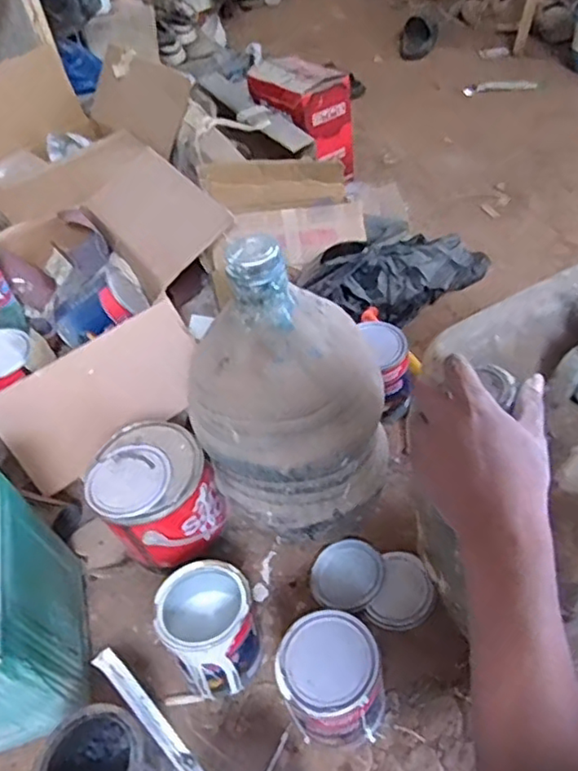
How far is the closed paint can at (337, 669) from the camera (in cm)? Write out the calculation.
Edge pixels: (329, 609), (329, 745)
Actual size ≈ 15.1 cm
Apparent size = 745 - 609 = 136 px
Focal length ≈ 610 px
Depth = focal length · actual size / apparent size = 610 · 15.1 / 136 = 67.7 cm
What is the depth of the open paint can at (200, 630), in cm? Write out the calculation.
Edge pixels: (207, 559), (207, 699)
Actual size ≈ 17.0 cm
Apparent size = 699 - 559 = 140 px
Depth = focal length · actual size / apparent size = 610 · 17.0 / 140 = 74.1 cm
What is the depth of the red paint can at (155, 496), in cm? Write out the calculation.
Edge pixels: (112, 436), (207, 548)
Actual size ≈ 19.6 cm
Apparent size = √((207 - 112)² + (548 - 436)²) = 147 px
Depth = focal length · actual size / apparent size = 610 · 19.6 / 147 = 81.3 cm
